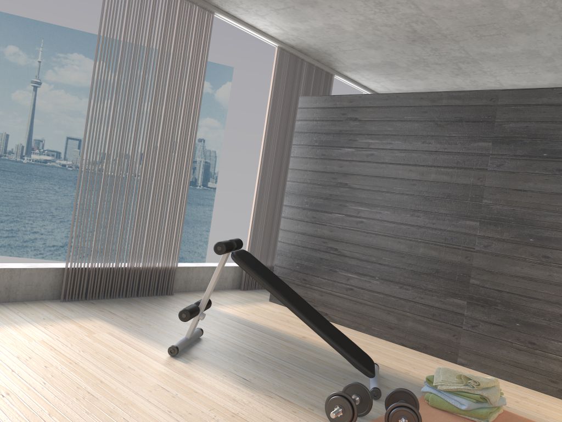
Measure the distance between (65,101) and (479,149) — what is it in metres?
31.6

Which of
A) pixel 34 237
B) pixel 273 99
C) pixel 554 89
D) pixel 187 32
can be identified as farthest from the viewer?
pixel 34 237

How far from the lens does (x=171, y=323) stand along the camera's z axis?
3.73 metres

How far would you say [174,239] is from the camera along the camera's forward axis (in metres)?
4.67

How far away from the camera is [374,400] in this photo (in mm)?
2787

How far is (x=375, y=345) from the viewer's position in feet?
13.0

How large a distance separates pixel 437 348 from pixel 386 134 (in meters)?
1.86

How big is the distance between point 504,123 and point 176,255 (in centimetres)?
306

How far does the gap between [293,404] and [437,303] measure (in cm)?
181

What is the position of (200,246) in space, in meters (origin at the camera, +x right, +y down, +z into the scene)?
(-5.69, 2.49, 34.22)

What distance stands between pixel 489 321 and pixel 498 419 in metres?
0.99

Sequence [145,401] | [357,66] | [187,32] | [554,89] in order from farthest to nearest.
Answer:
[357,66], [187,32], [554,89], [145,401]

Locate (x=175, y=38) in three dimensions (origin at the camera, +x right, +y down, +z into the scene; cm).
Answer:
(-94, -154, 434)

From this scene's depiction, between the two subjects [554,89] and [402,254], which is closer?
[554,89]

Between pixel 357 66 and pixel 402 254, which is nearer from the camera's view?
pixel 402 254

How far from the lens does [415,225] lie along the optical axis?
13.4 feet

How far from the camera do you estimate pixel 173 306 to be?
4259 millimetres

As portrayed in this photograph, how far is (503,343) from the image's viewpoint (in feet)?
11.7

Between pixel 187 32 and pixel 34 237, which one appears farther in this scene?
pixel 34 237

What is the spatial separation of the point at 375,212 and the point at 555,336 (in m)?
1.67

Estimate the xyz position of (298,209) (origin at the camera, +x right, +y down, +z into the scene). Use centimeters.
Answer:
(17, -1, 491)

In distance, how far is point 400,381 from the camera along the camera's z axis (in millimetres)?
3184

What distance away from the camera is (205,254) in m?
34.4
